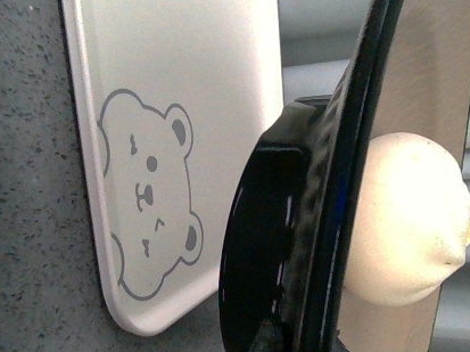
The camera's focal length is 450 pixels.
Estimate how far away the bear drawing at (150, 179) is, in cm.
25.2
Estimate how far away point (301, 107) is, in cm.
13.8
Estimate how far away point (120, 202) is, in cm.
22.6
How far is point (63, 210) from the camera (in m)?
0.197
